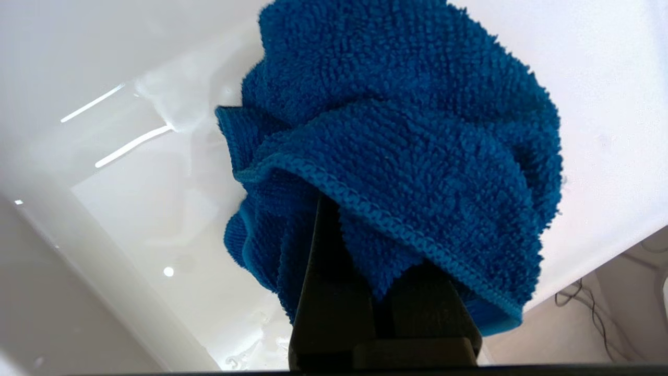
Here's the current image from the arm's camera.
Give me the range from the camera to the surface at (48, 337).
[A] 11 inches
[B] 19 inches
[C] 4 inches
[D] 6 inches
D
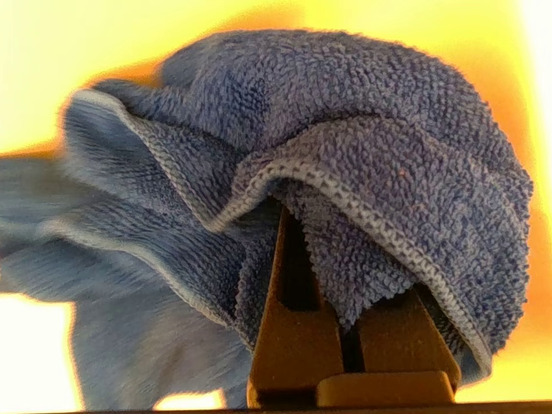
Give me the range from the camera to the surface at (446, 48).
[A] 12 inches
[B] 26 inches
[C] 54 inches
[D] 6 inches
D
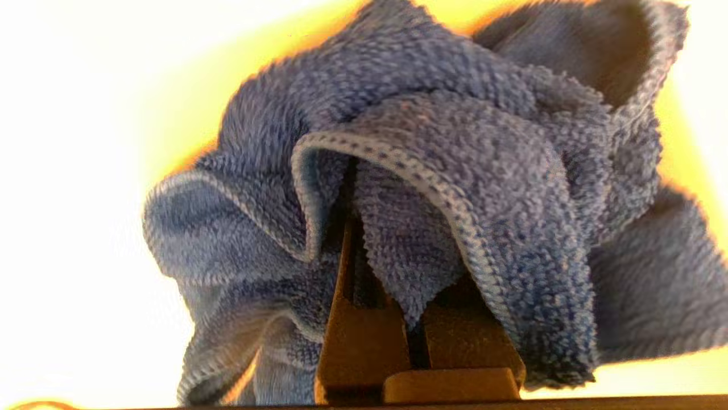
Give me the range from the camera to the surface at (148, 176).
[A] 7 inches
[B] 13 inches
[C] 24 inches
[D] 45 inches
A
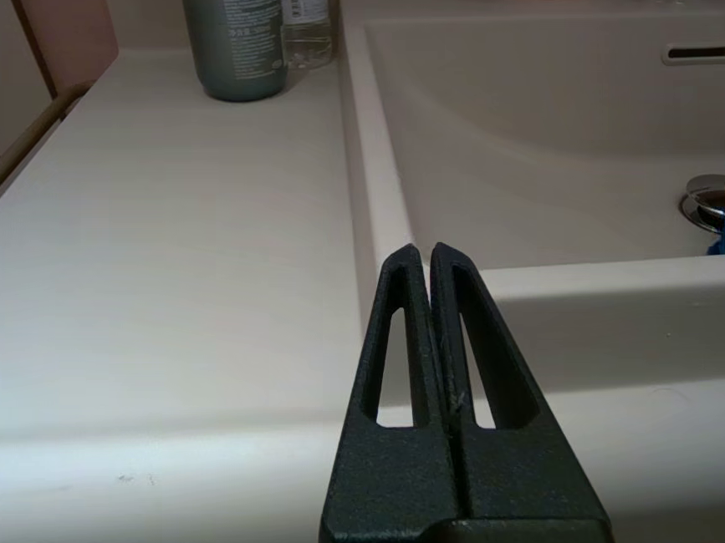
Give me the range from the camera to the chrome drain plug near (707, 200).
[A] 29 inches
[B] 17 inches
B
